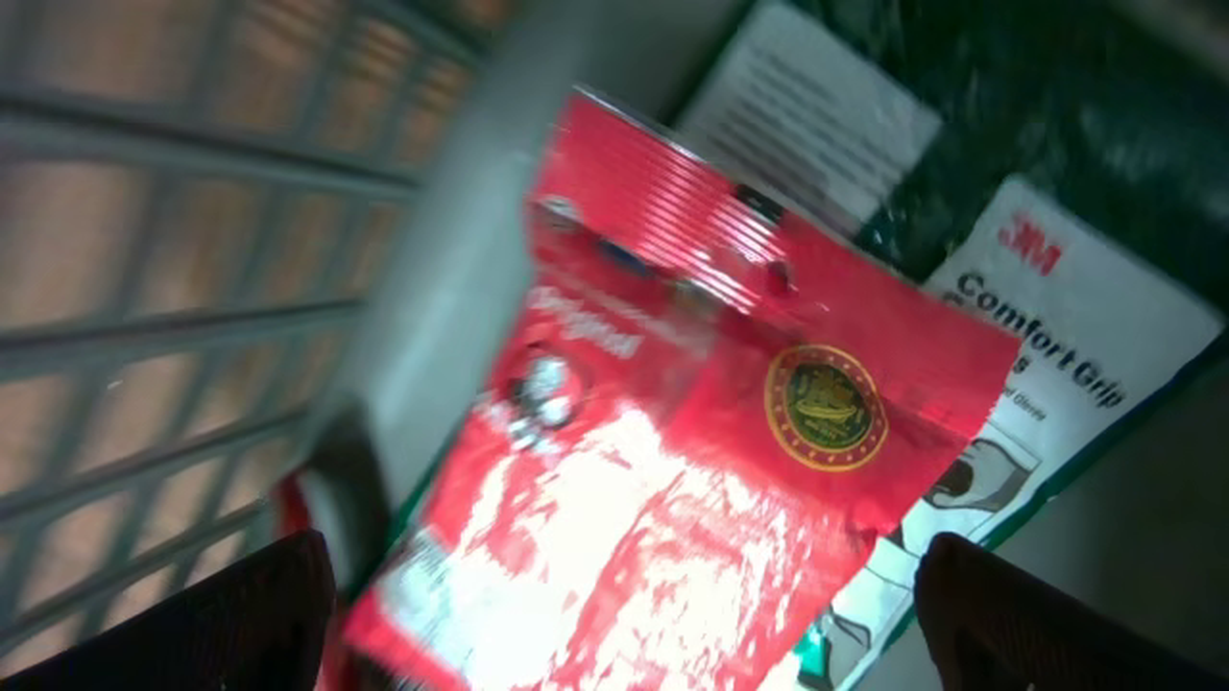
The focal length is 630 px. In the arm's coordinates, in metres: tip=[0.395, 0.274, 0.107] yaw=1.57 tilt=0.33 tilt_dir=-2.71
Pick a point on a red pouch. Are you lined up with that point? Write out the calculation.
Red pouch: pixel (674, 442)
Where the gripper would land: (644, 462)
Gap right in the picture: about 0.007 m
Gap up in the picture: about 0.005 m
Picture right, in the arm's axes = (cos(yaw), sin(yaw)) = (cos(1.57), sin(1.57)) = (0.001, 1.000)
Picture up, in the arm's axes = (-sin(yaw), cos(yaw)) = (-1.000, 0.001)
Move = gap right * picture right + gap up * picture up = 0.007 * (0.001, 1.000) + 0.005 * (-1.000, 0.001) = (-0.005, 0.007) m
New position = tip + move = (0.395, 0.274) + (-0.005, 0.007) = (0.390, 0.281) m
Length of the move = sqrt((-0.005)^2 + 0.007^2) = 0.009 m
Lined up (within 0.02 m)? 0.009 < 0.02, so yes
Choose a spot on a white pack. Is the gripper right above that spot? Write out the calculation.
White pack: pixel (1037, 365)
Where the gripper would land: (644, 462)
Gap right in the picture: about 0.092 m
Gap up in the picture: about 0.021 m
Picture right, in the arm's axes = (cos(yaw), sin(yaw)) = (cos(1.57), sin(1.57)) = (0.001, 1.000)
Picture up, in the arm's axes = (-sin(yaw), cos(yaw)) = (-1.000, 0.001)
Move = gap right * picture right + gap up * picture up = 0.092 * (0.001, 1.000) + 0.021 * (-1.000, 0.001) = (-0.021, 0.092) m
New position = tip + move = (0.395, 0.274) + (-0.021, 0.092) = (0.374, 0.366) m
Length of the move = sqrt((-0.021)^2 + 0.092^2) = 0.094 m
Lined up (within 0.02 m)? 0.094 >= 0.02, so no
